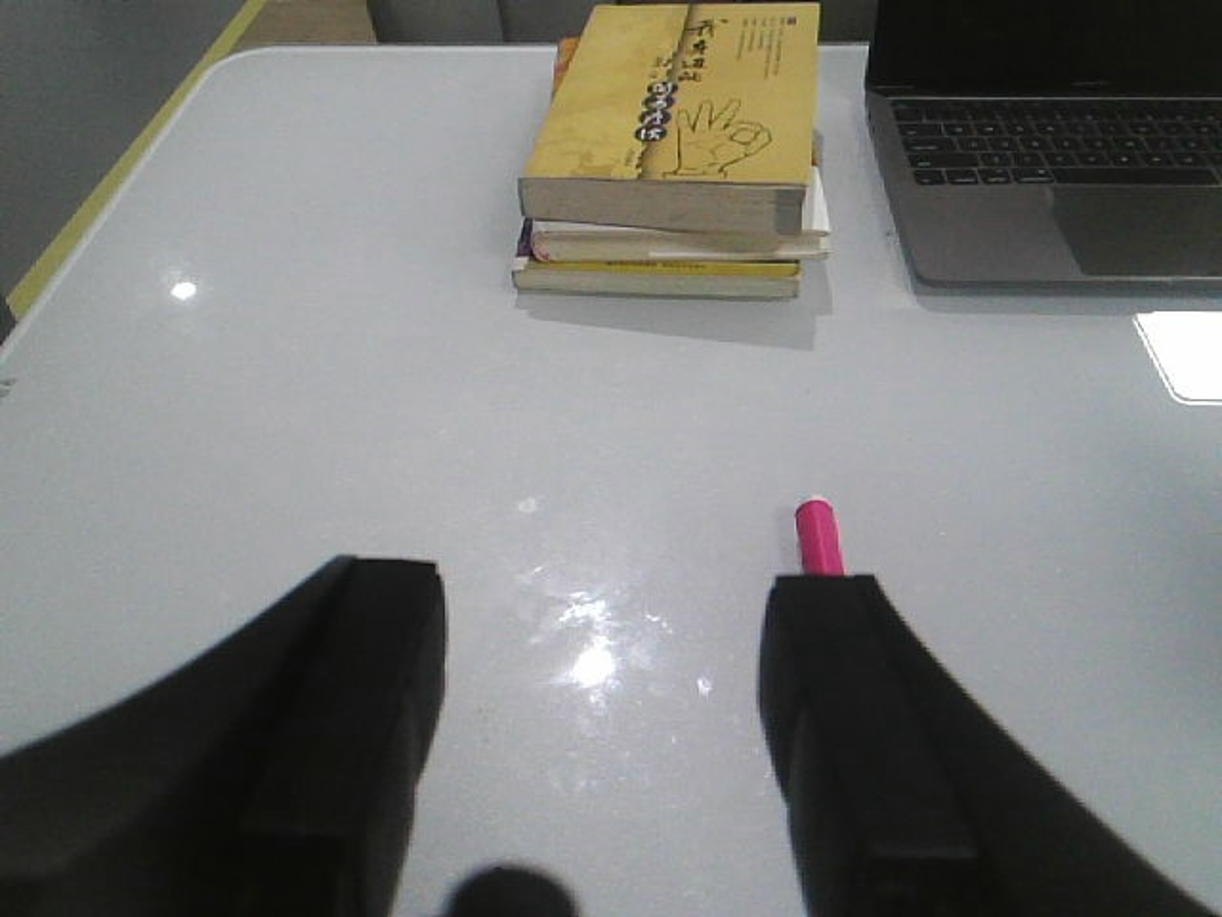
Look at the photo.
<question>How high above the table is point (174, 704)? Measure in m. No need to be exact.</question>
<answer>0.25 meters.</answer>
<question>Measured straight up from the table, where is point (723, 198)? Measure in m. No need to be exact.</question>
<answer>0.06 meters.</answer>
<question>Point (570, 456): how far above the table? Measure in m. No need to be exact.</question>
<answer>0.00 meters.</answer>
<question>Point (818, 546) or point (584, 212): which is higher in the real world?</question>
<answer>Point (584, 212).</answer>
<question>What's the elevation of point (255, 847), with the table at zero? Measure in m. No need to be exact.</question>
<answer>0.24 meters.</answer>
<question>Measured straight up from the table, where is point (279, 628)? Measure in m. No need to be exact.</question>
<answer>0.24 meters.</answer>
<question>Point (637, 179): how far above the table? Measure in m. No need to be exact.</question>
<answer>0.07 meters.</answer>
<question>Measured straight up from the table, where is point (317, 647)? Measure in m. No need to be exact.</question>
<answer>0.23 meters.</answer>
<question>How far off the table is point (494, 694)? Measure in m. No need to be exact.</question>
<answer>0.00 meters.</answer>
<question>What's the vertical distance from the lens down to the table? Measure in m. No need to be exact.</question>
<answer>0.32 meters.</answer>
